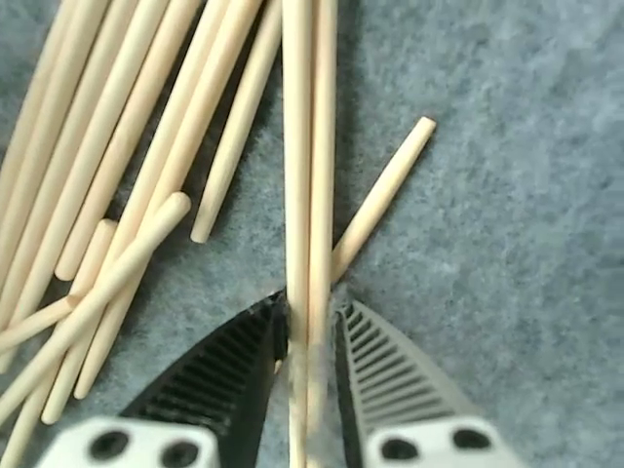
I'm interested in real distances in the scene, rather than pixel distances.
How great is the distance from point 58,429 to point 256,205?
113 millimetres

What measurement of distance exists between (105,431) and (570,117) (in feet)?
0.373

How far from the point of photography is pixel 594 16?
0.092 m

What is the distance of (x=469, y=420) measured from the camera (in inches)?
3.06

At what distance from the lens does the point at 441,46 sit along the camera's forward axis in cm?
9.7

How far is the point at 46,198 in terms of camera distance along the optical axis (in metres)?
0.116

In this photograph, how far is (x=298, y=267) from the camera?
11.0 centimetres

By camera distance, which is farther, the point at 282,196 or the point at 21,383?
the point at 21,383

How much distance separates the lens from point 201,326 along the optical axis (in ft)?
0.430

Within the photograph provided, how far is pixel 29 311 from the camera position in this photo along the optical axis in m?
0.130

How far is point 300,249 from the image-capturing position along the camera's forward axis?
108mm

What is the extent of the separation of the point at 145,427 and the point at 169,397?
0.012 meters

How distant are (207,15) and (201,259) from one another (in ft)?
0.202

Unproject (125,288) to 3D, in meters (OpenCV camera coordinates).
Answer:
(-0.052, 0.015, 0.122)

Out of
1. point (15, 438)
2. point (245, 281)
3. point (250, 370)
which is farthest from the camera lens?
point (15, 438)

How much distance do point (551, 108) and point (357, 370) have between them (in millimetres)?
73

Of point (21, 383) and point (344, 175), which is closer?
point (344, 175)

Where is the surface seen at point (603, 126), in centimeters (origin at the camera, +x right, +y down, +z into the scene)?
(6.5, -2.4, 9.9)

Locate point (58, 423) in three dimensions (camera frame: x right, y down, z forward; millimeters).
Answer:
(-88, 66, 153)

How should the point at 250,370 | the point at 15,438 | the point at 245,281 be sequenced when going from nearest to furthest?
1. the point at 250,370
2. the point at 245,281
3. the point at 15,438

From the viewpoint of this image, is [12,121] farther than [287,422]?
No

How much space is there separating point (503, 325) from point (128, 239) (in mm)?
104

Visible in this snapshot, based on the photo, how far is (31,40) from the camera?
4.18 inches
